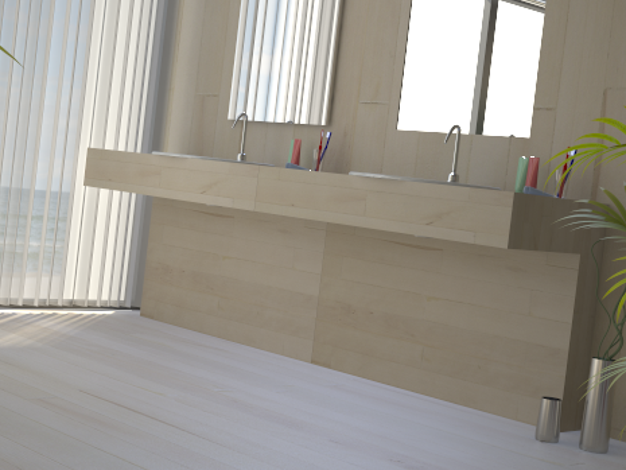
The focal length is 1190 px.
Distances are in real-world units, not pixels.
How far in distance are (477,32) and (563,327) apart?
3.95ft

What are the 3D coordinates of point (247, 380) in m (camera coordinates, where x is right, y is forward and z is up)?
(-0.24, 4.29, -0.52)

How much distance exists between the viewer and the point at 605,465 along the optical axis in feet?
11.7

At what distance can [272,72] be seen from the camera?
530 centimetres

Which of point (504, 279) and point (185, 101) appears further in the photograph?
point (185, 101)

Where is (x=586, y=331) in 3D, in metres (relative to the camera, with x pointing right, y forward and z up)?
(0.92, 4.04, -0.33)

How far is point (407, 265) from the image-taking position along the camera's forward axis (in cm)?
451

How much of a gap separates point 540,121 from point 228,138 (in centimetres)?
174

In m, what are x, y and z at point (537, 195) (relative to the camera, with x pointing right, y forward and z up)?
(0.71, 3.77, 0.12)

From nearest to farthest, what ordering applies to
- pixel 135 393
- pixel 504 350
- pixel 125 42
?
1. pixel 135 393
2. pixel 504 350
3. pixel 125 42

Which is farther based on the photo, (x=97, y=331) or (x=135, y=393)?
(x=97, y=331)

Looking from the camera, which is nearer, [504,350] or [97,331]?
[504,350]

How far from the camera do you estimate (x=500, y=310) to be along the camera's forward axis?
13.7 ft

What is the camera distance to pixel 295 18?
521 centimetres

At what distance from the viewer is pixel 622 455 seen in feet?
12.2

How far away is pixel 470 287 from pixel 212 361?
1055 mm

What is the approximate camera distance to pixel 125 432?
10.6 ft

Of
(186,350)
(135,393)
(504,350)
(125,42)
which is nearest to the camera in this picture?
(135,393)

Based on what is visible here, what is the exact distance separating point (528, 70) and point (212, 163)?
1299 millimetres

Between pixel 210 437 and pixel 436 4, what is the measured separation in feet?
7.00

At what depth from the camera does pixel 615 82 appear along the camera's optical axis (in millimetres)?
4055

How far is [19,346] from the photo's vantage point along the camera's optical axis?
4.43 m

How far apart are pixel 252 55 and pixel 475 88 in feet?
4.25
